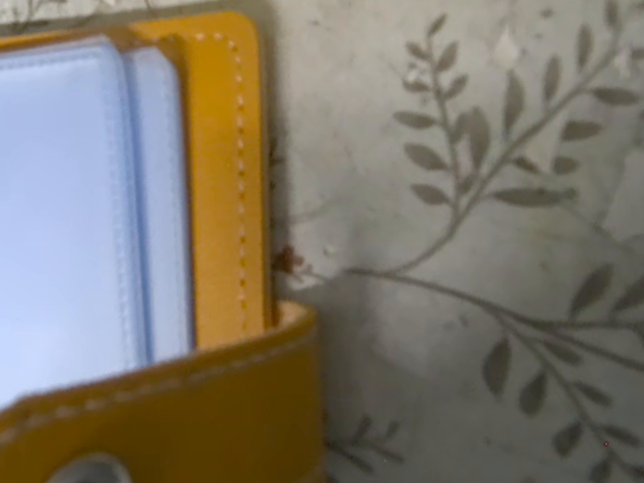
how far away is the card holder near (227, 154) from the camera in this shot
1. 89 mm
2. 46 mm
3. 169 mm
4. 324 mm
1.
What's the camera depth reading for the surface at (578, 387)?
1. 782 mm
2. 84 mm
3. 176 mm
4. 371 mm
2.
In terms of distance from the camera, does the surface at (55, 6) exceed the surface at (292, 389)?
1. No
2. Yes
2.
What's the depth of the surface at (229, 81) in this frame?
1. 166 mm
2. 87 mm
3. 594 mm
4. 314 mm
2.
Checking: how far is the surface at (264, 379) from my camera right now?
1. 141 mm
2. 74 mm
3. 39 mm
4. 20 mm
2.
Along the viewing direction, how far away is the surface at (292, 390)?
1. 78 mm
2. 8 mm
3. 16 mm
4. 36 mm
1.
What's the camera depth reading for the surface at (461, 288)?
1. 42 mm
2. 178 mm
3. 367 mm
4. 87 mm
4.
The card holder near (227, 154) from the surface at (292, 389), distance?
1. 32 mm
2. 63 mm
1.
